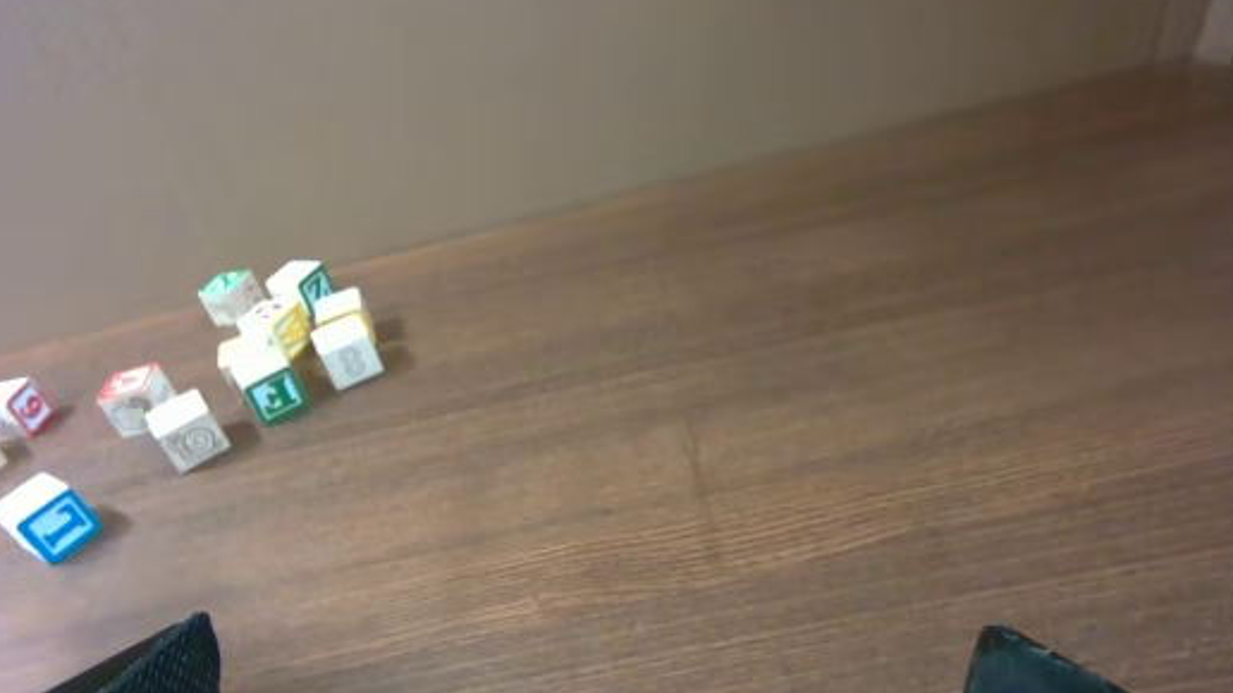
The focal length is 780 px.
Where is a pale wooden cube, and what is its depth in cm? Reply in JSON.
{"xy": [182, 426], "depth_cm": 42.0}
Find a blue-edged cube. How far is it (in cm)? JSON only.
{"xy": [44, 514], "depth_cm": 38.2}
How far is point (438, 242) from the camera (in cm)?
61.0
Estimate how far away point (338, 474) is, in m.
0.40
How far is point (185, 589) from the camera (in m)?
0.36
